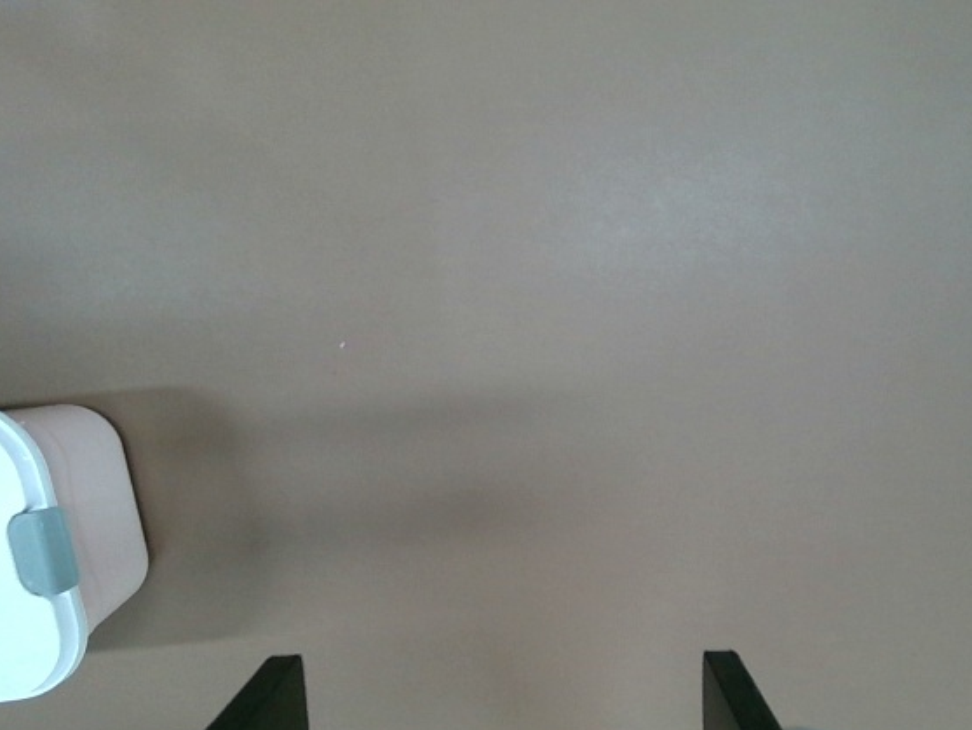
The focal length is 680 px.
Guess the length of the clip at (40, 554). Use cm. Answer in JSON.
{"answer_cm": 6.7}
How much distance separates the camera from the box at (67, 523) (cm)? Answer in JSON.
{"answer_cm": 51.7}
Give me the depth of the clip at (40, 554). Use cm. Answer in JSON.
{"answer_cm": 49.4}
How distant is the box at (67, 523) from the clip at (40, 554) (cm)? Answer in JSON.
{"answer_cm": 3.1}
